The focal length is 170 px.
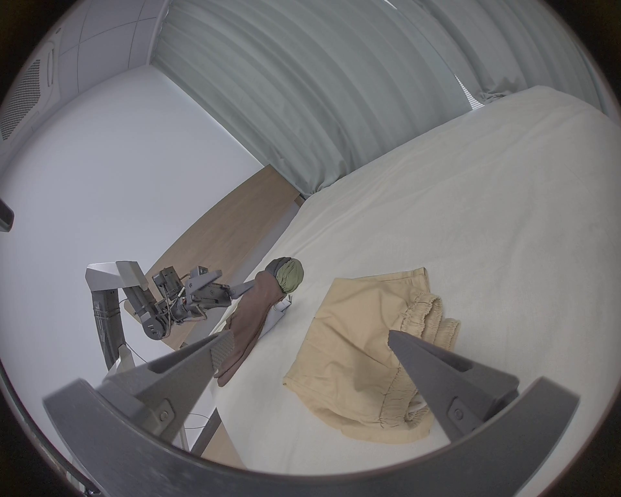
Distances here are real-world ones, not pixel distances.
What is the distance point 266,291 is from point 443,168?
71.4 cm

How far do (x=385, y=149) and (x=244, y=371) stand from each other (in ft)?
4.432

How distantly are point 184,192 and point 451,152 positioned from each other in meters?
1.442

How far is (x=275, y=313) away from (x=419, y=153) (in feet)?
2.801

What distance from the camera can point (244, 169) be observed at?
50.04 inches

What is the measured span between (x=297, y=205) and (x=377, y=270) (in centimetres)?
123.5

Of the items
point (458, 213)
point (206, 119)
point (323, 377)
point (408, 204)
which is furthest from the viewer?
point (206, 119)

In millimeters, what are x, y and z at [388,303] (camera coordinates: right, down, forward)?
(117, 80, 226)

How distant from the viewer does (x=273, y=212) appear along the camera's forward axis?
1.291m

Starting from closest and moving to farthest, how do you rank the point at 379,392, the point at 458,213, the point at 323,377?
the point at 379,392 → the point at 323,377 → the point at 458,213

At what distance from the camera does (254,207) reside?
1.197 meters

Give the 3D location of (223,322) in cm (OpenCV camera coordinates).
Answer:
(-42.7, 36.4, 73.7)

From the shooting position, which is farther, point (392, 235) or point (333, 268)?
point (333, 268)

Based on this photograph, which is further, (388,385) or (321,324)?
(321,324)

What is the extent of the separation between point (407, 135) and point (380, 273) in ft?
3.332

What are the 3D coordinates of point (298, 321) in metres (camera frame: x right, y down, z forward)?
(-0.028, 0.188, 0.417)

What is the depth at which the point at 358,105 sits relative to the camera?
2.658 ft

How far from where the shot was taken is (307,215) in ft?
3.519

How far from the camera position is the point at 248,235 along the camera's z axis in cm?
111.8

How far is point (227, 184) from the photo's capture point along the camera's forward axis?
3.770ft

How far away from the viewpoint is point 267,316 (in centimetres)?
49.3

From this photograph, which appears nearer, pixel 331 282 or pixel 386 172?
pixel 331 282

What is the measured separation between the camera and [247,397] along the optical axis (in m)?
0.312
